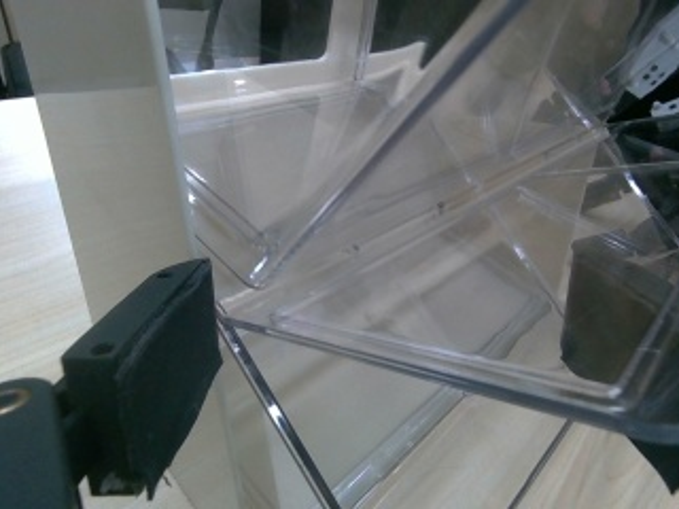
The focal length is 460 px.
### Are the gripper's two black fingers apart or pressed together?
The two fingers are apart.

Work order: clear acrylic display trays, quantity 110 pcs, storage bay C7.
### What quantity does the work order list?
110 pcs

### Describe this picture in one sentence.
A close view shows clear plastic panels or trays with raised edges at different angles above a pale wood-grain surface, with black gripper fingers at the sides.

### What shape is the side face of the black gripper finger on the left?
Roughly a four-sided block

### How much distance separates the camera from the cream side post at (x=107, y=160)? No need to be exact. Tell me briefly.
The cream side post at (x=107, y=160) sits about 11 cm away.

